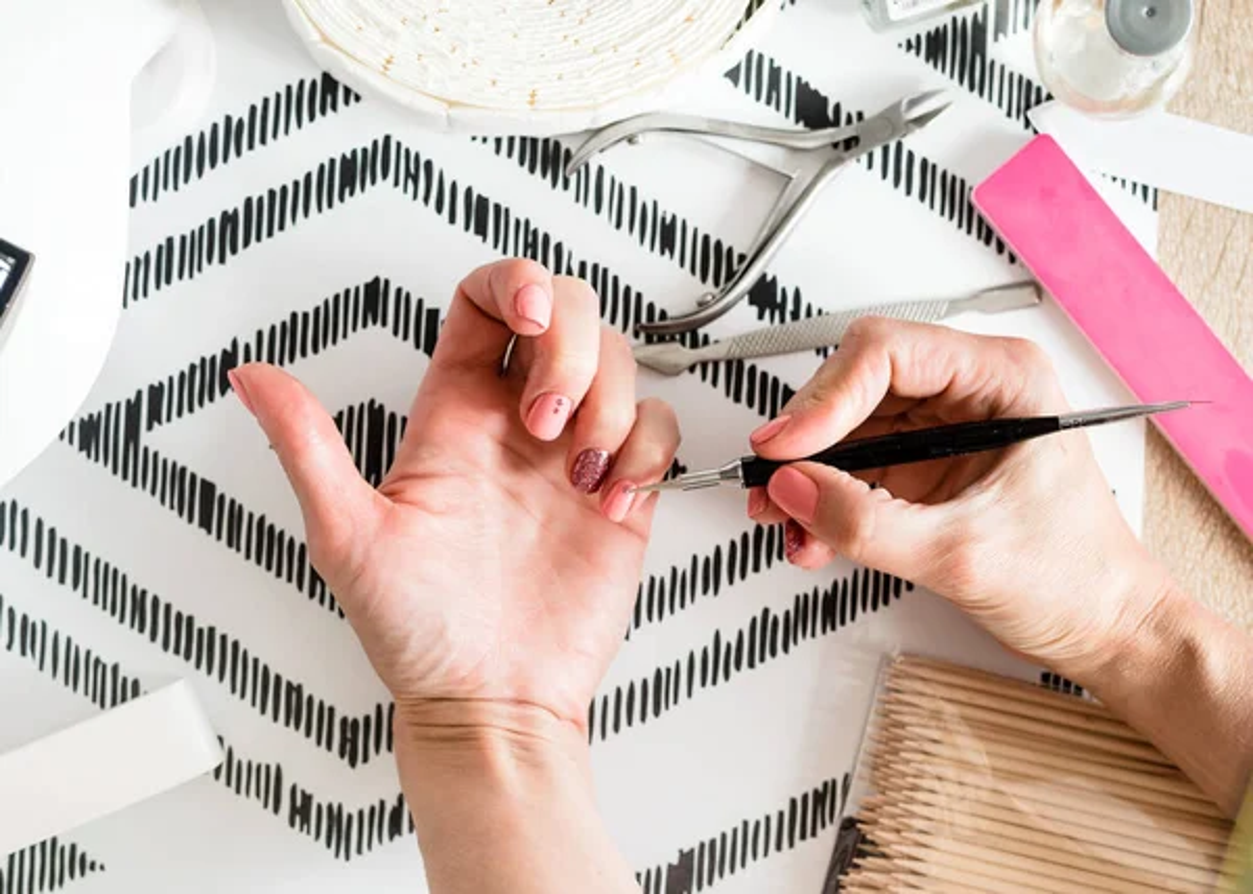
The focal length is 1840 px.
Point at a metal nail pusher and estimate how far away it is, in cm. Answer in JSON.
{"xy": [828, 328], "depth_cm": 55.5}
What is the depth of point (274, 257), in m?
0.558
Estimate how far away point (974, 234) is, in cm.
56.8
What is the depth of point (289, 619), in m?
0.554
